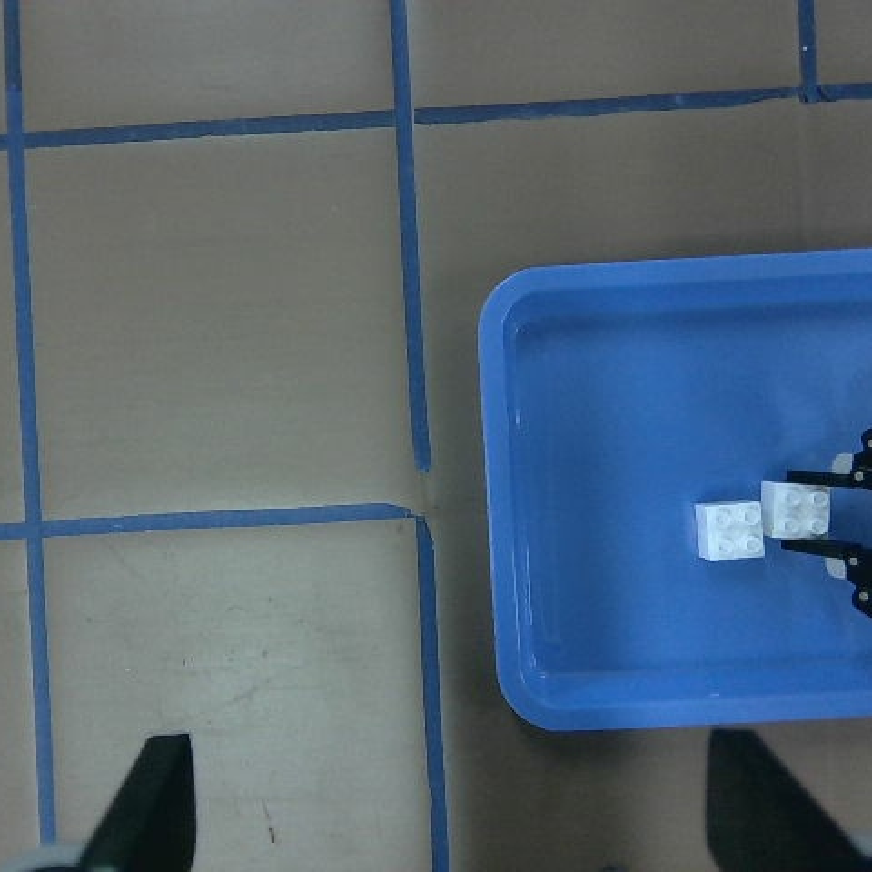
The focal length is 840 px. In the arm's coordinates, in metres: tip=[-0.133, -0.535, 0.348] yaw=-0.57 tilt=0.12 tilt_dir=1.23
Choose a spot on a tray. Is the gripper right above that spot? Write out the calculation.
Tray: pixel (653, 386)
Going straight down, the gripper lands at: (426, 536)
Offset right in the image ≈ 0.138 m
Offset up in the image ≈ 0.091 m
Image right, in the arm's axes = (cos(yaw), sin(yaw)) = (cos(-0.57), sin(-0.57)) = (0.842, -0.540)
Image up, in the arm's axes = (-sin(yaw), cos(yaw)) = (0.540, 0.842)
Move = offset right · image right + offset up · image up = 0.138 · (0.842, -0.540) + 0.091 · (0.540, 0.842) = (0.165, 0.002) m
Goal = tip + move = (-0.133, -0.535) + (0.165, 0.002) = (0.032, -0.533) m
Distance to move = √(0.165² + 0.002²) = 0.165 m
Lined up (within 0.02 m)? 0.165 ≥ 0.02, so no
